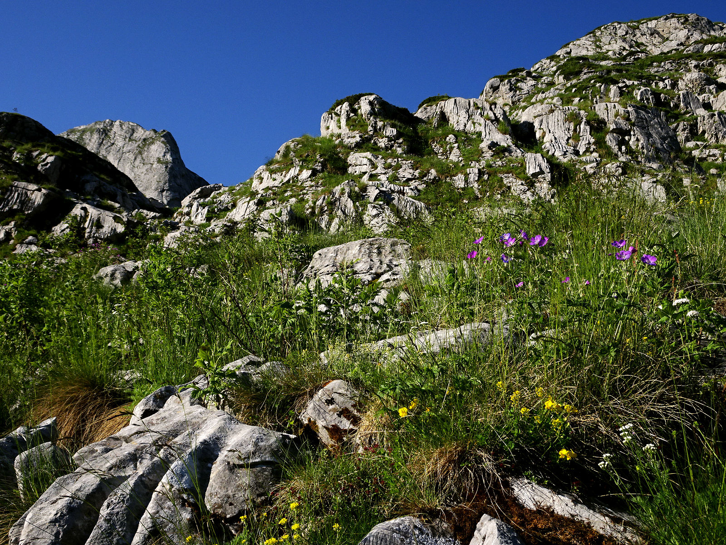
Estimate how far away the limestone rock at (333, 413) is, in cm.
210.0
